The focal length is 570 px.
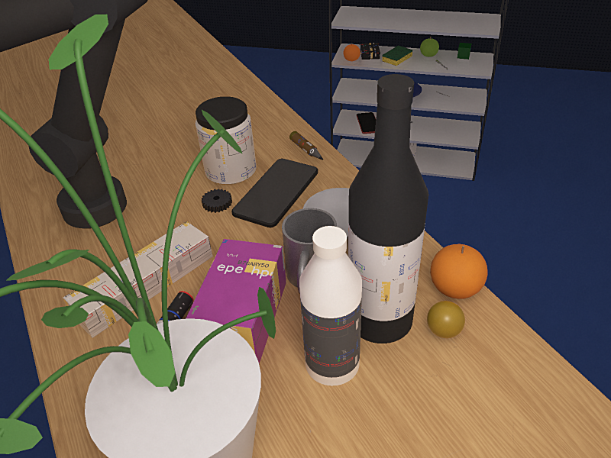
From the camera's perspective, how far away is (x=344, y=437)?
561mm

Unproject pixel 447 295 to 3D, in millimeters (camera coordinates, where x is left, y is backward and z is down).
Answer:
(-167, -669, 77)

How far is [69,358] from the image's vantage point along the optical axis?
64.6cm

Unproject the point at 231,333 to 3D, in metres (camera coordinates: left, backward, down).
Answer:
(0.065, -0.503, 0.092)

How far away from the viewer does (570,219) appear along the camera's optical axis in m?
2.15

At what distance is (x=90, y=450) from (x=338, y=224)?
41.1 cm

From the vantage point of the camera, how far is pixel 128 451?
424 millimetres

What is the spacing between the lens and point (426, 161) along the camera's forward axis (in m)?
2.45

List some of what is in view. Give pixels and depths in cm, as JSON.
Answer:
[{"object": "gear", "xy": [216, 201], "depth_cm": 83.3}, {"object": "box", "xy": [240, 288], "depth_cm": 62.7}, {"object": "marker", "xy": [305, 145], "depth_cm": 92.4}, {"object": "phone", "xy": [275, 192], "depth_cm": 84.5}]

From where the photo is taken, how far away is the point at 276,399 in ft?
1.95

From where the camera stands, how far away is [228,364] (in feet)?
1.57

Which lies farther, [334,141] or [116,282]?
[334,141]

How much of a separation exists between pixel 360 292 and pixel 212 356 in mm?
147

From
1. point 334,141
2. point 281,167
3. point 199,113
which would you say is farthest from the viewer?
point 334,141

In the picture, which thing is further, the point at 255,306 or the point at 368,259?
the point at 255,306

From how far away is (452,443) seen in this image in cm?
55.1

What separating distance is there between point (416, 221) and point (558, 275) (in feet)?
5.26

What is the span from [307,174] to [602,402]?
0.49m
